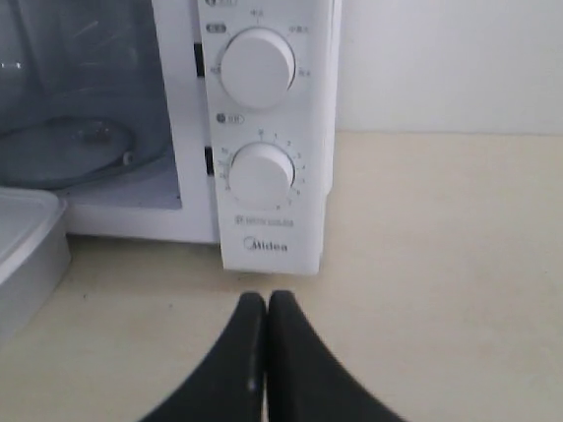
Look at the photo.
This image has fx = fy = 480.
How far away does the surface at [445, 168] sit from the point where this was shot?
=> Close to 22.0 in.
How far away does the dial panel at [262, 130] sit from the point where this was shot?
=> Close to 12.8 in.
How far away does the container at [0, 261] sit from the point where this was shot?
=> Close to 13.6 in.
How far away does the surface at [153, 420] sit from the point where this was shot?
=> Close to 2.6 in.
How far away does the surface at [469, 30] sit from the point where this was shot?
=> Close to 22.1 in.
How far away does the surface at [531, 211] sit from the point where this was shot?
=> Close to 19.1 in.
